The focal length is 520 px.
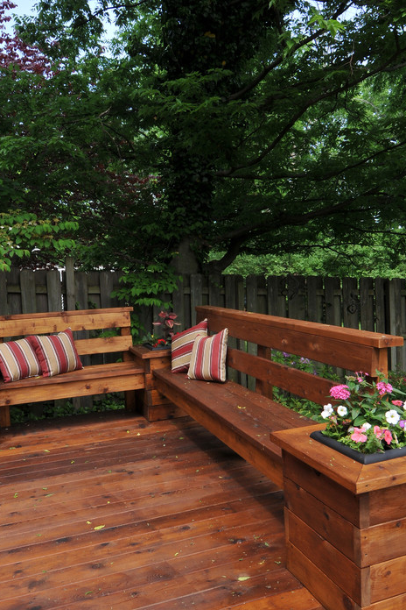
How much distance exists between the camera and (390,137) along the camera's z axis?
18.6ft

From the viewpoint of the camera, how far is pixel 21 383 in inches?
153

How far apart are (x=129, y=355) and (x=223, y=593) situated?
291 centimetres

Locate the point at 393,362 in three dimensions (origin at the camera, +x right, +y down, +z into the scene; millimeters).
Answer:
(2278, 692, 6189)

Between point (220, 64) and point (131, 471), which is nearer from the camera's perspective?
point (131, 471)

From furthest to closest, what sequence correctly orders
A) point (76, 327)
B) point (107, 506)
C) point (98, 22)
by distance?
point (98, 22) > point (76, 327) > point (107, 506)

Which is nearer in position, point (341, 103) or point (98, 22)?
point (341, 103)

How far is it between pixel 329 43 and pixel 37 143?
2.67 metres

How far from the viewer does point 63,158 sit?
17.6ft

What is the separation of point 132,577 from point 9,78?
4368 millimetres

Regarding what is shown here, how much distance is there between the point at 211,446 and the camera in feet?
12.1

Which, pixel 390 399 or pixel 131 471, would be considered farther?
pixel 131 471

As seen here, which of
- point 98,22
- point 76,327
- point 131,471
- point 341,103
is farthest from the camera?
point 98,22

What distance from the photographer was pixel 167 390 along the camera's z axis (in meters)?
4.10

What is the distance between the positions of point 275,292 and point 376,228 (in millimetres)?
1498

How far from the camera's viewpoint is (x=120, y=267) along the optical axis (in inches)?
236

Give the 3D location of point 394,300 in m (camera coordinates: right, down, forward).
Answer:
(2.25, -0.05, 6.14)

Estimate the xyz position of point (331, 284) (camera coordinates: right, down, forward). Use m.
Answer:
(1.47, -0.23, 5.97)

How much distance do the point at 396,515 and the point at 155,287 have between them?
3592 mm

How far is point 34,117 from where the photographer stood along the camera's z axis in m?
4.85

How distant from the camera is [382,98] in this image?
7.58 m

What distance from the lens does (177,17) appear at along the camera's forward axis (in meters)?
5.41

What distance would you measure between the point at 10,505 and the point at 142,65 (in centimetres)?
478
